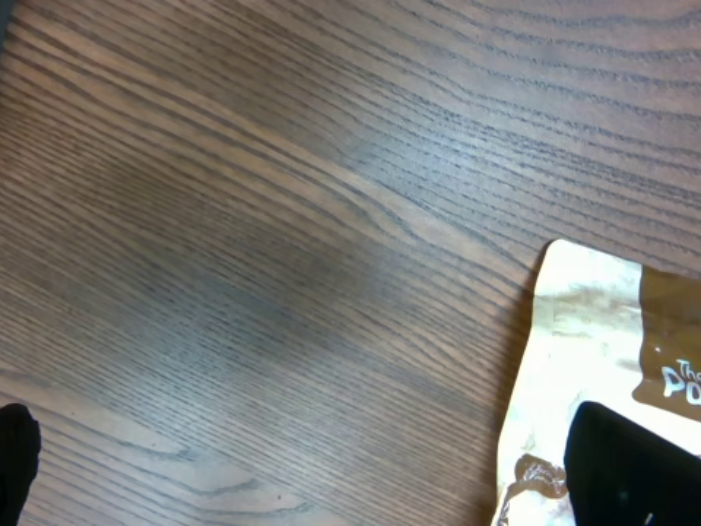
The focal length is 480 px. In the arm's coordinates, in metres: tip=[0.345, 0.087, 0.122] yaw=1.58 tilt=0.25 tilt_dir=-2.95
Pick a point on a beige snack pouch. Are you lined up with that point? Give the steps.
Beige snack pouch: pixel (640, 338)
Where the gripper would land: (299, 278)
Gap right in the image ~ 0.161 m
Gap up in the image ~ -0.025 m
Image right, in the arm's axes = (cos(yaw), sin(yaw)) = (cos(1.58), sin(1.58)) = (-0.009, 1.000)
Image up, in the arm's axes = (-sin(yaw), cos(yaw)) = (-1.000, -0.009)
Move = gap right * image right + gap up * image up = 0.161 * (-0.009, 1.000) + (-0.025) * (-1.000, -0.009) = (0.024, 0.161) m
Target = tip + move = (0.345, 0.087) + (0.024, 0.161) = (0.369, 0.248) m
Distance to move = sqrt(0.024**2 + 0.161**2) = 0.163 m
Lined up (within 0.02 m)? 0.163 >= 0.02, so no
